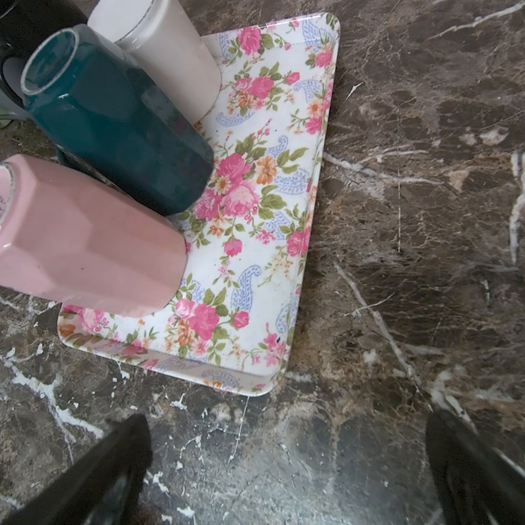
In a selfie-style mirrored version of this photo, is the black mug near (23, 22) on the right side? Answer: yes
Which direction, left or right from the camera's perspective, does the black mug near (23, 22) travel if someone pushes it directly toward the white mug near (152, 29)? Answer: right
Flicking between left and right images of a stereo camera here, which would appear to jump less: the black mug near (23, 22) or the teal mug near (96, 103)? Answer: the black mug
